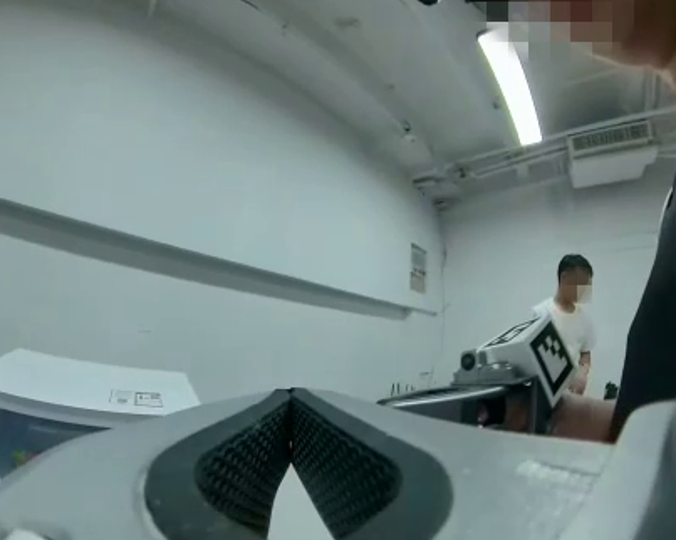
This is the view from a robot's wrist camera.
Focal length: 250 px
Prompt: Which one is farther, camera-wise: the spot at (379, 76) or the spot at (250, 51)?
Response: spot at (379, 76)

Prompt: Estimate the real-world distance between the spot at (445, 83) and the spot at (213, 121). Use m. Digits only.
Response: 1.99

Prompt: I wonder if the spot at (445, 83) is further away from the camera than the spot at (213, 121). Return a boolean.
Response: true

Prompt: Of the spot at (416, 62) and the spot at (435, 143), which is a longer way from the camera?
Response: spot at (435, 143)

Prompt: How distant is the spot at (250, 51) from the spot at (416, 62) (m)? Digits only.
Response: 1.35

Prompt: Report the depth value at the spot at (381, 74). Use m. Digits only.
Response: 1.90

